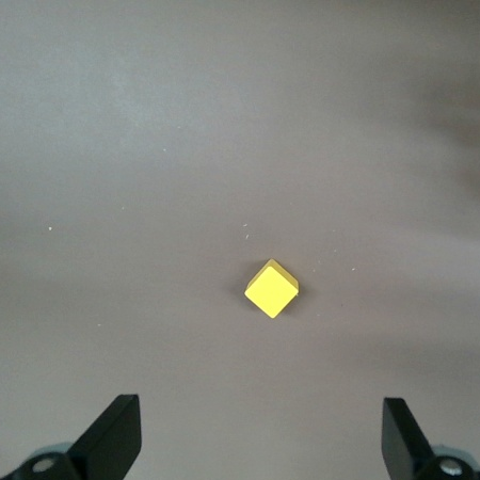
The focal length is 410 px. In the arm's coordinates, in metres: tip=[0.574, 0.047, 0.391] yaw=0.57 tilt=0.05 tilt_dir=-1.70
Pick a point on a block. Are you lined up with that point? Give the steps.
Block: pixel (272, 288)
Spot straight below the gripper: (291, 256)
Gap right in the picture ~ -0.023 m
Gap up in the picture ~ -0.032 m
Picture right, in the arm's axes = (cos(yaw), sin(yaw)) = (cos(0.57), sin(0.57)) = (0.842, 0.540)
Picture up, in the arm's axes = (-sin(yaw), cos(yaw)) = (-0.540, 0.842)
Move = gap right * picture right + gap up * picture up = -0.023 * (0.842, 0.540) + (-0.032) * (-0.540, 0.842) = (-0.002, -0.039) m
Goal = tip + move = (0.574, 0.047) + (-0.002, -0.039) = (0.572, 0.008) m
Length of the move = sqrt((-0.002)**2 + (-0.039)**2) = 0.039 m
Lined up (within 0.02 m)? 0.039 >= 0.02, so no
